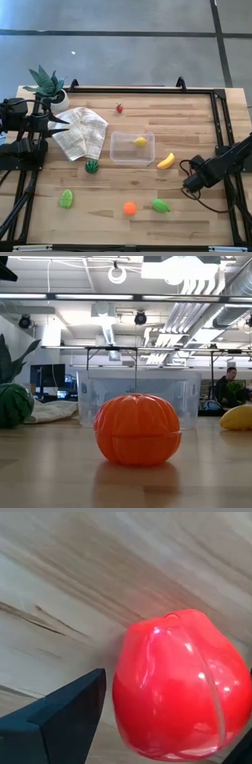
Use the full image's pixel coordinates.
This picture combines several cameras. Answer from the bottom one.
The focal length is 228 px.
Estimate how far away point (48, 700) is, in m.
0.072
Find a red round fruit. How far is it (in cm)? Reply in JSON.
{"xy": [183, 683], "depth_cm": 7.8}
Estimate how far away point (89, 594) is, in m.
0.102
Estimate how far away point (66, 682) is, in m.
0.114
